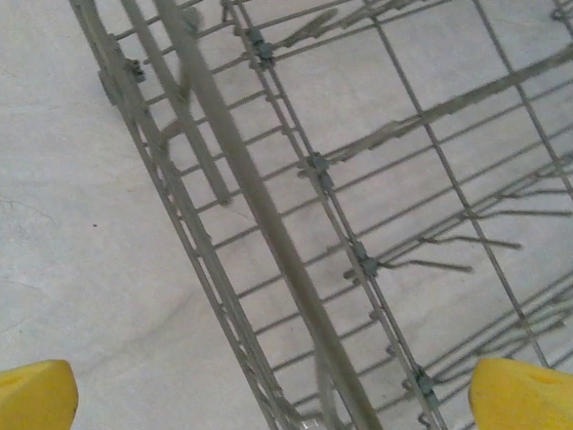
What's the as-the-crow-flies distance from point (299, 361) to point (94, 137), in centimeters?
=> My estimate is 24.1 centimeters.
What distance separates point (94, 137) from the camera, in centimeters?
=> Maybe 31.3 centimeters.
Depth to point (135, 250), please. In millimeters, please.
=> It's 304 millimeters away.
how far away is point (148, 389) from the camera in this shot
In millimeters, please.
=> Roughly 288 millimeters from the viewpoint.
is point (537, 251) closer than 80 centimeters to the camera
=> Yes
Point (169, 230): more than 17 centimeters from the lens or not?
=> Yes
